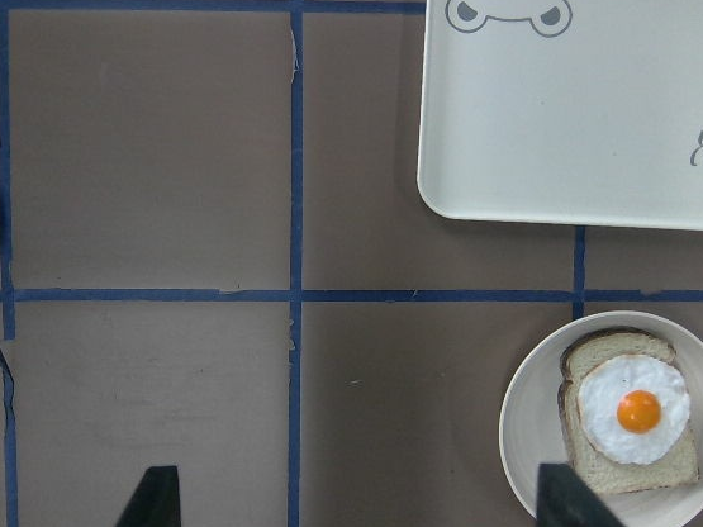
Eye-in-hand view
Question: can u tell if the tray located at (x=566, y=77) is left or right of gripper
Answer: Right!

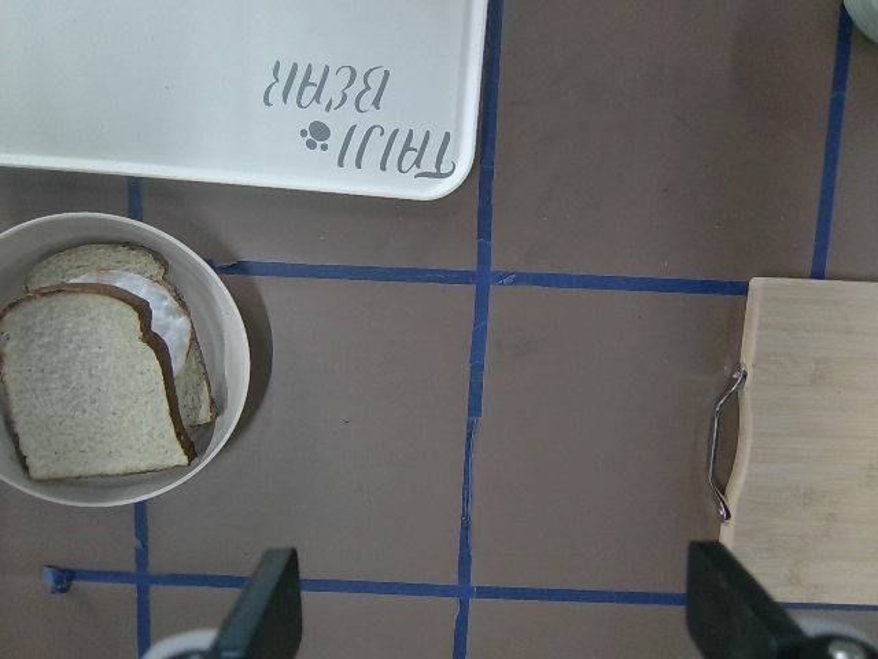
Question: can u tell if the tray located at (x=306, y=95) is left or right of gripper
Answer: Left!

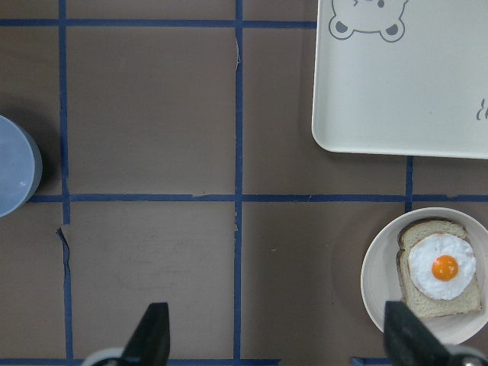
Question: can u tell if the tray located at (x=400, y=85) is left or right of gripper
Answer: Right!

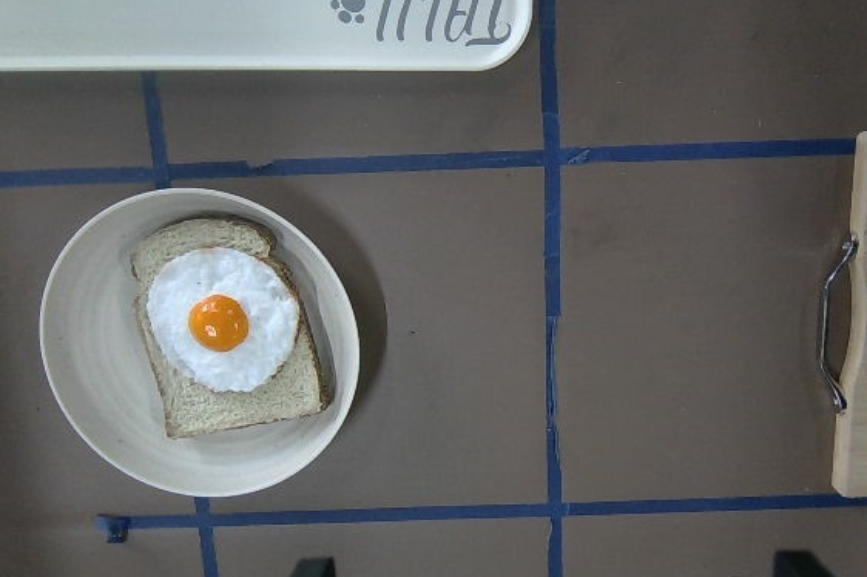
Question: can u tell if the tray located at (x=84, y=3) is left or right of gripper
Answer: Left!

